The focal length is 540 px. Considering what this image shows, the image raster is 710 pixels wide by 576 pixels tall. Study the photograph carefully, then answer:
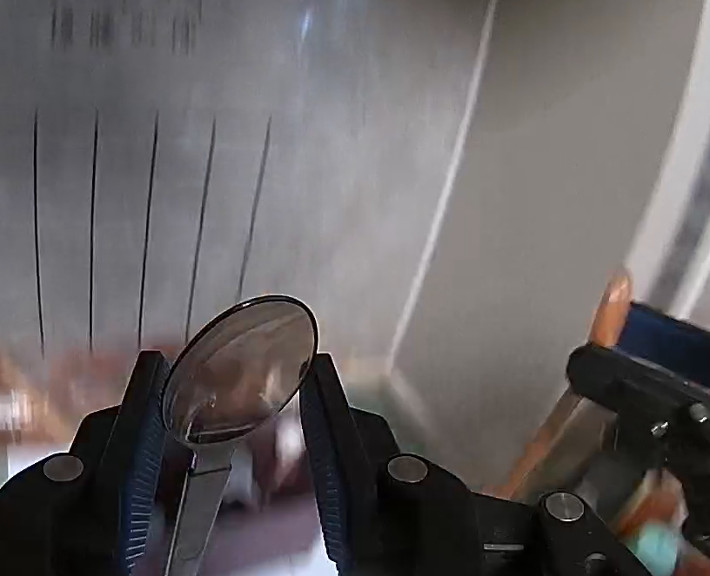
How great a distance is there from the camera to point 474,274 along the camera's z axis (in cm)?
46.5

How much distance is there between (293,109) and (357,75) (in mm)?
56

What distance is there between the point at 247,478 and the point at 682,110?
1.303ft

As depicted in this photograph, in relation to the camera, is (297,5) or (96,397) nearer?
(297,5)

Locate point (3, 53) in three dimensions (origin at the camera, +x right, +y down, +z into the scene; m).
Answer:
(-0.203, -0.138, 0.243)

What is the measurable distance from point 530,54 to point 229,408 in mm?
371

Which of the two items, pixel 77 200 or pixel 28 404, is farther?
pixel 28 404

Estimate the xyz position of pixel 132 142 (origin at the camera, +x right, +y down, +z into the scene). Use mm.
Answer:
(-144, -95, 319)

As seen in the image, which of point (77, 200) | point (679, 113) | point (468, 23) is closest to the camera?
point (679, 113)

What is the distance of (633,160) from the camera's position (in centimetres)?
31.8

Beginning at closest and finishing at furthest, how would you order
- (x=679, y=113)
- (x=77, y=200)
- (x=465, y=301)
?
(x=679, y=113), (x=77, y=200), (x=465, y=301)

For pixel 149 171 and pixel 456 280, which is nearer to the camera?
pixel 149 171

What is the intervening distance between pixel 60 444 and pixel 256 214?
271mm

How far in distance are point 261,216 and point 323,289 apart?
10.3 cm

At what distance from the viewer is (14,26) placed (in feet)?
0.780

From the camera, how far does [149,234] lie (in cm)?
36.2

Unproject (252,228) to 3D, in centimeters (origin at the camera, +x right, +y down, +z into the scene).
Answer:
(-7.8, -4.5, 40.5)

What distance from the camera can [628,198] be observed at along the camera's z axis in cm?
32.6

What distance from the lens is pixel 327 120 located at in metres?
0.384

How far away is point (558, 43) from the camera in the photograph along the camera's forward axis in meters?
0.354

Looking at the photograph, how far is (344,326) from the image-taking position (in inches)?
20.38

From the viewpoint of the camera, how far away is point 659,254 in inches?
13.96

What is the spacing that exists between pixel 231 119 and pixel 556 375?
1.004 ft
